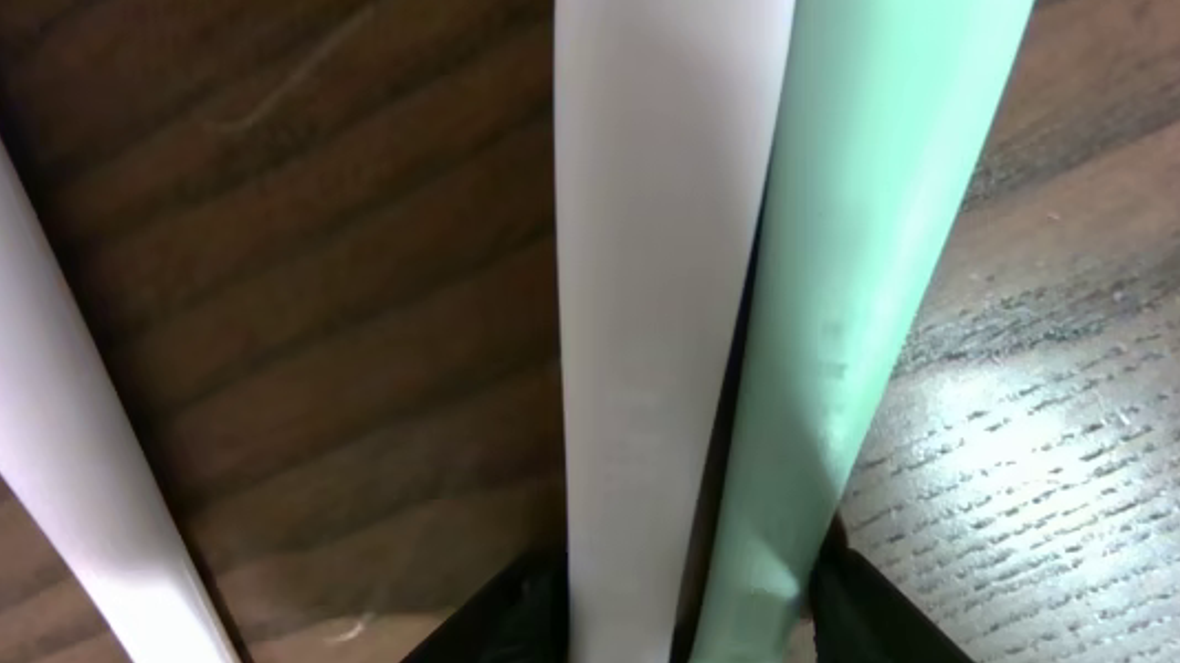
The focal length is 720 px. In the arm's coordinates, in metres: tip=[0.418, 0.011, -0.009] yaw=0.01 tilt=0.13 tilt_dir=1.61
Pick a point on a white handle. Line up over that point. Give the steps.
White handle: at (49, 429)
Spot straight below the gripper: (673, 586)
Offset right in the image: about -0.070 m
Offset up in the image: about 0.026 m
Image right, in the arm's axes = (cos(yaw), sin(yaw)) = (cos(0.01), sin(0.01)) = (1.000, 0.010)
Image up, in the arm's axes = (-sin(yaw), cos(yaw)) = (-0.010, 1.000)
Move = offset right * image right + offset up * image up = -0.070 * (1.000, 0.010) + 0.026 * (-0.010, 1.000) = (-0.070, 0.025) m
New position = tip + move = (0.418, 0.011) + (-0.070, 0.025) = (0.348, 0.036) m
Length of the move = sqrt((-0.070)^2 + 0.025^2) = 0.074 m
Already lined up (within 0.02 m)? 0.074 >= 0.02, so no
